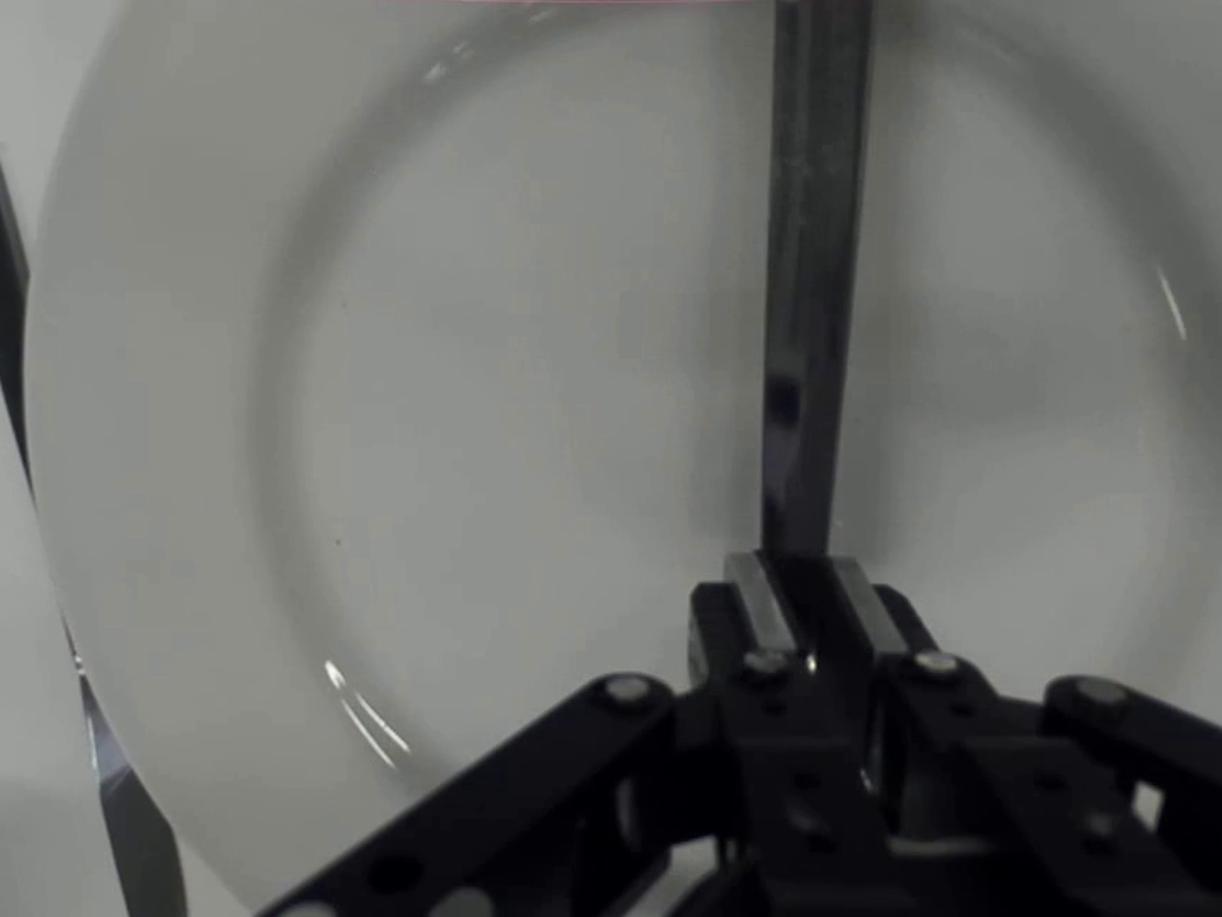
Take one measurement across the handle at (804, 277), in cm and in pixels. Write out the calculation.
Real size ≈ 1.4 cm
Edges: (767, 277), (854, 279)
Size in pixels = sqrt((854 - 767)^2 + (279 - 277)^2) = 87 px
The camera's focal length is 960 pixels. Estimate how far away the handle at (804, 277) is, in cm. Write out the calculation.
Distance = focal length * real size / size in pixels = 960 * 1.4 / 87 = 15.4 cm
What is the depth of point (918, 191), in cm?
16.5
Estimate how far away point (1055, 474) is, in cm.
16.9
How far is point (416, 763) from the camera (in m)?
0.205
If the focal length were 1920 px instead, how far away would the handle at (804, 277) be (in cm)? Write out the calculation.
Distance = focal length * real size / size in pixels = 1920 * 1.4 / 87 = 30.9 cm
